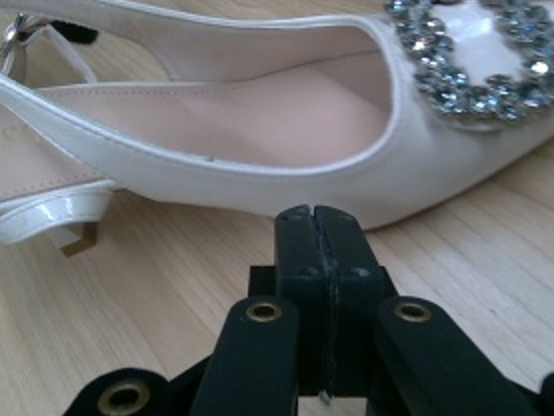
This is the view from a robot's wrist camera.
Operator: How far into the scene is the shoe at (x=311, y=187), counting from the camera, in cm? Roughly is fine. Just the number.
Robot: 11
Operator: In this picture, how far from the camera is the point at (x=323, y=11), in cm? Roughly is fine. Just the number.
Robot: 21
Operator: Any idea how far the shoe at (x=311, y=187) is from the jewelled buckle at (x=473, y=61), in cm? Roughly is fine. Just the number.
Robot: 6
